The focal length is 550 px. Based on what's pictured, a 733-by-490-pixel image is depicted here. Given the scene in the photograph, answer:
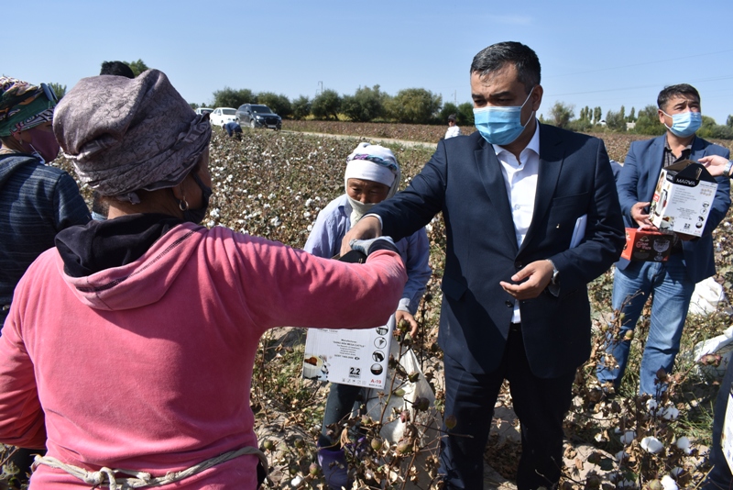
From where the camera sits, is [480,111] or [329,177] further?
[329,177]

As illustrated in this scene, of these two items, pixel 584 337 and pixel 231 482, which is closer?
pixel 231 482

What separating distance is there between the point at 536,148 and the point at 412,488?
164 cm

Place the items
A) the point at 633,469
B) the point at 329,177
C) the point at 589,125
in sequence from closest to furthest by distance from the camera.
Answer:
the point at 633,469, the point at 329,177, the point at 589,125

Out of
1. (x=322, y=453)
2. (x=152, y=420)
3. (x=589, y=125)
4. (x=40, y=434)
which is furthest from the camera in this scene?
(x=589, y=125)

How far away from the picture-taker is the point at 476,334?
2131mm

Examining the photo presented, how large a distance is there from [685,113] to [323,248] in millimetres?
2317

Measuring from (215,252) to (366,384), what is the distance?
125cm

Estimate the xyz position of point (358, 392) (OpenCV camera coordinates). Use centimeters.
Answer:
(-4, 67, 252)

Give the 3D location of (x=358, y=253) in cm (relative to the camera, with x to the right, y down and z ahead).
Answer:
(-2, 2, 140)

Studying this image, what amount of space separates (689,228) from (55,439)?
9.83 ft

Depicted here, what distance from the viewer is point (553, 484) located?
6.93ft

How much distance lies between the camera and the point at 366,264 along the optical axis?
1221 mm

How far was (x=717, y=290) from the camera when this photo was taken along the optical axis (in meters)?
4.28

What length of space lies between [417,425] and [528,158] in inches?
42.3

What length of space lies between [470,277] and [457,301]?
12 centimetres

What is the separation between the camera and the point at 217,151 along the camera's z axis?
37.9ft

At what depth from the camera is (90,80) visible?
111cm

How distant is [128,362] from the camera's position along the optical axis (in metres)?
1.08

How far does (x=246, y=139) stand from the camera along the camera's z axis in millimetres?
14195

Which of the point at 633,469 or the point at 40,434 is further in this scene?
the point at 633,469

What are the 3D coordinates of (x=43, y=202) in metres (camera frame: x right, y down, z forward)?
(-1.21, -0.16, 2.06)

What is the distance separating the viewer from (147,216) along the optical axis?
1110 millimetres
